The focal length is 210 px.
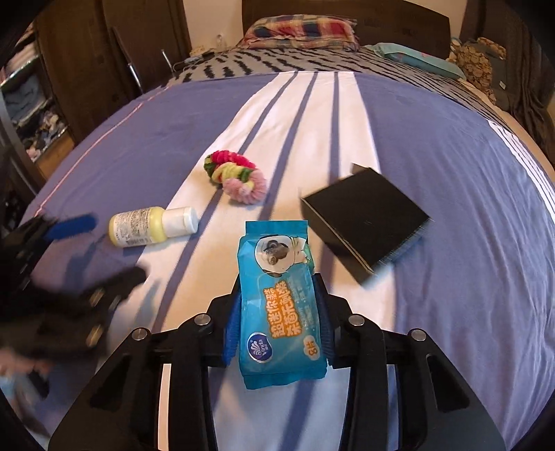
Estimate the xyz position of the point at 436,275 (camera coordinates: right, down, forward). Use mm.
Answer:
(117, 34, 123)

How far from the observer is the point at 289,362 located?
7.9 centimetres

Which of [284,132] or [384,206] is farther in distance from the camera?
[284,132]

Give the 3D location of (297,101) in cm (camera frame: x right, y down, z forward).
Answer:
(3.4, -21.4, 31.4)

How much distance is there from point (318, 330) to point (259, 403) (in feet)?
0.201

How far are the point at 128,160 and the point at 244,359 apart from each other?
1.086 feet

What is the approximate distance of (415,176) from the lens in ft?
0.606

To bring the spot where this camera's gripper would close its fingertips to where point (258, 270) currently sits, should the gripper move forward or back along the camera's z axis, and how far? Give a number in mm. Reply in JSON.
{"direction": "back", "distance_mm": 19}

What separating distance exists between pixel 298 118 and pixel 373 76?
0.382 m

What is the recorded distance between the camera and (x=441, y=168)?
19.2 cm

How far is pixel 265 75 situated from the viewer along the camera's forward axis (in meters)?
0.463

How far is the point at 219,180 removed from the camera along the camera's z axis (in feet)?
0.635

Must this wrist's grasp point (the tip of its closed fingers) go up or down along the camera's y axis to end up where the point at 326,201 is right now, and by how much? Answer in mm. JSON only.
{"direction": "up", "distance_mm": 55}

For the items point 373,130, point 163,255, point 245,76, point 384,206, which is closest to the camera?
point 384,206

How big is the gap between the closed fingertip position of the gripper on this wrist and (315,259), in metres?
0.032

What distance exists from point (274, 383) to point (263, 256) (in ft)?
0.220

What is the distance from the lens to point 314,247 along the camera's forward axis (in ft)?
0.484

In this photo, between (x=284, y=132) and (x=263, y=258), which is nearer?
(x=263, y=258)

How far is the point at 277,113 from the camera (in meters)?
0.288

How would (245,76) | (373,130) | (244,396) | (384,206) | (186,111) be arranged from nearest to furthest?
(244,396), (384,206), (373,130), (186,111), (245,76)

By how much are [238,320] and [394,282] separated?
103mm

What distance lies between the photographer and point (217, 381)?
0.330ft

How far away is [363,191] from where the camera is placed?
0.482 ft

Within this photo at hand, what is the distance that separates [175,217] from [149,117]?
388mm

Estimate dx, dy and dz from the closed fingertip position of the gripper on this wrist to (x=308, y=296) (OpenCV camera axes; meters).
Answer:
(0.014, -0.004, -0.030)

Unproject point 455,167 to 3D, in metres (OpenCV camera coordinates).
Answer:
(0.225, -0.078, 0.193)
